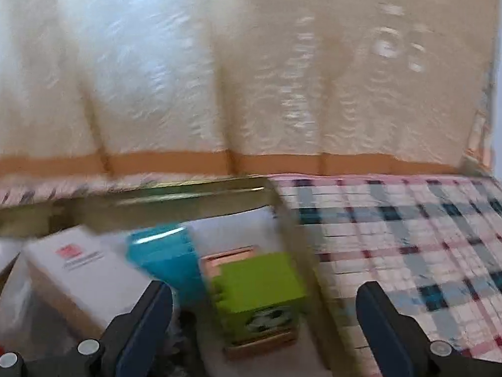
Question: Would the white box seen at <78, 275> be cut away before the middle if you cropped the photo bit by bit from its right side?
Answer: No.

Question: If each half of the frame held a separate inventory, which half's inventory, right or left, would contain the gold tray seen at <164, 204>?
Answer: Left.

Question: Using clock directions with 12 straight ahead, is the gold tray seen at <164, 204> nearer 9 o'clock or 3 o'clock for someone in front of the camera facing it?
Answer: 3 o'clock.

